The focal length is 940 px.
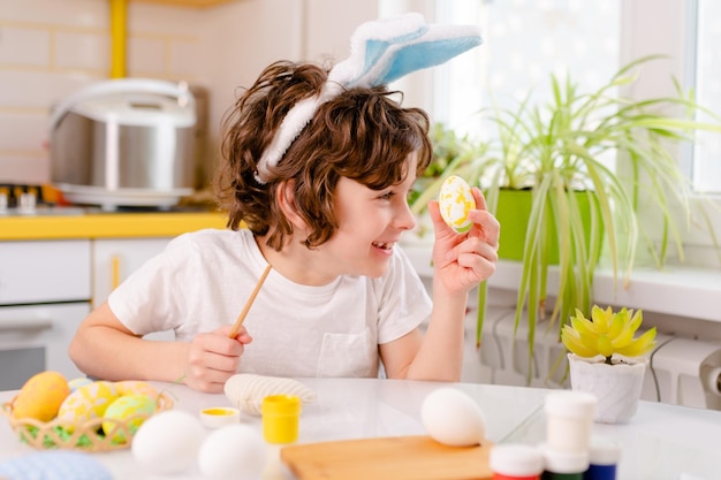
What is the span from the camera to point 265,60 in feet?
9.22

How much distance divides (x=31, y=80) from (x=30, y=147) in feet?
0.67

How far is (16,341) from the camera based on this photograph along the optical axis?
2246mm

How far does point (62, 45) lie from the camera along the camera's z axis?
289cm

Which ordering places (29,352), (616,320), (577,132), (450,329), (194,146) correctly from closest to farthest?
(616,320) < (450,329) < (577,132) < (29,352) < (194,146)

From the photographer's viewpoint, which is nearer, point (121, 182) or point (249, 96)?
point (249, 96)

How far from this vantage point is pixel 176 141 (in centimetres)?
261

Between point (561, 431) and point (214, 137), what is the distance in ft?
8.04

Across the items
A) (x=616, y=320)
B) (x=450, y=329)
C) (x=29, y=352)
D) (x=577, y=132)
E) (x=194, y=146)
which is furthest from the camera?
(x=194, y=146)

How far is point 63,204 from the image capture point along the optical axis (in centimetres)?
265

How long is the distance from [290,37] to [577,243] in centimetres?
127

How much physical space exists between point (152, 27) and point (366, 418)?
2.24 m

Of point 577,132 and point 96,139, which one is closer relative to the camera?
point 577,132

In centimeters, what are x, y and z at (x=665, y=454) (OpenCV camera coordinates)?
(32, 22, 98)

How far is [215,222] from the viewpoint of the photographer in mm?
2506

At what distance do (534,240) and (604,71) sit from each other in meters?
0.58

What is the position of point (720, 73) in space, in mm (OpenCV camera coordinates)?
(717, -333, 1871)

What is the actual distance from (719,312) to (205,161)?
189cm

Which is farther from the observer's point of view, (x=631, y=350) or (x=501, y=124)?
(x=501, y=124)

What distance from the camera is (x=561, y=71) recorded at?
7.31 feet

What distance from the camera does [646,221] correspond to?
75.2 inches

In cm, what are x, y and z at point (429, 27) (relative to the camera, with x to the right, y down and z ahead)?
(9, -29, 129)

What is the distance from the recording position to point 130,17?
298 cm
